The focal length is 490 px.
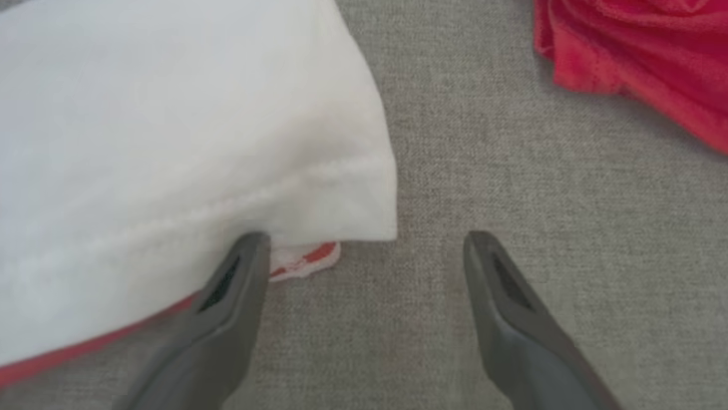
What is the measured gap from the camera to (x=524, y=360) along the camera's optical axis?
7.8cm

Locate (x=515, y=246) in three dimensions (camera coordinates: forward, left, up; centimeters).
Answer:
(12.9, -4.0, -1.1)

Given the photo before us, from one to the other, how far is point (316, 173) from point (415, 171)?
0.045 metres

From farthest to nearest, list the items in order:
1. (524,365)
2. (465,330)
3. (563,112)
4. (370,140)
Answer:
(563,112), (465,330), (370,140), (524,365)

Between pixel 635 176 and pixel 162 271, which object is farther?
pixel 635 176

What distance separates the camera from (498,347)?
0.085 metres

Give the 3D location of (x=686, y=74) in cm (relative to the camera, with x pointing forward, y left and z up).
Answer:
(13.1, -9.0, 3.6)

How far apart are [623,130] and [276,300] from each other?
0.372 feet

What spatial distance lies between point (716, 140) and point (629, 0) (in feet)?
0.161

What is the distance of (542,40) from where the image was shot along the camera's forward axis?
156 millimetres

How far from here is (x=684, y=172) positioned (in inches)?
5.51

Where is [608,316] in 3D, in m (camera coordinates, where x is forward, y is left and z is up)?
(0.123, -0.063, -0.029)

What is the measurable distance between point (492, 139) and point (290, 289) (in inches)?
2.82

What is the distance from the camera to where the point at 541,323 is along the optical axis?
0.270ft

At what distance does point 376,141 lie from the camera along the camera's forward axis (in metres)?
0.099

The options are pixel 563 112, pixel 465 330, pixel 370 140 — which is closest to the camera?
pixel 370 140

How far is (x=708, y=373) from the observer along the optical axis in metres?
0.119

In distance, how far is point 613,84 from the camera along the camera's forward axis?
13.6 cm

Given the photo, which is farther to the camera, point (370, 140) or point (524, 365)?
point (370, 140)

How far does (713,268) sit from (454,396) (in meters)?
0.080

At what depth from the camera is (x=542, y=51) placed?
152mm

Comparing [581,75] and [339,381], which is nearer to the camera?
[339,381]
